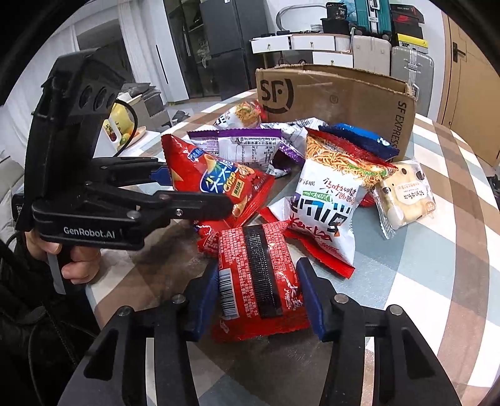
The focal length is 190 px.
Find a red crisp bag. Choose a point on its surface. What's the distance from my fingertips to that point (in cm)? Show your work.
Where the fingertips would meet: at (260, 268), depth ≈ 12.9 cm
Red crisp bag: at (259, 286), depth ≈ 8.9 cm
Ahead = object depth − fingertip depth = 8.9 − 12.9 = -4.0 cm
Right of the fingertips ≈ -0.1 cm
Down from the fingertips ≈ -0.2 cm
Distance = √(ahead² + right² + down²) = √((-4.0)² + (-0.1)² + (-0.2)²) = 4.0 cm
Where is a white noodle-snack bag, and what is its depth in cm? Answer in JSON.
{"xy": [336, 181], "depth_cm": 11.5}
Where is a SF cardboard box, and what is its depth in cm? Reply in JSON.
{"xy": [377, 103], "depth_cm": 13.3}
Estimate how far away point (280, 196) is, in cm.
18.5
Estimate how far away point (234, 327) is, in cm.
8.2
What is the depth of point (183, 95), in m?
2.754
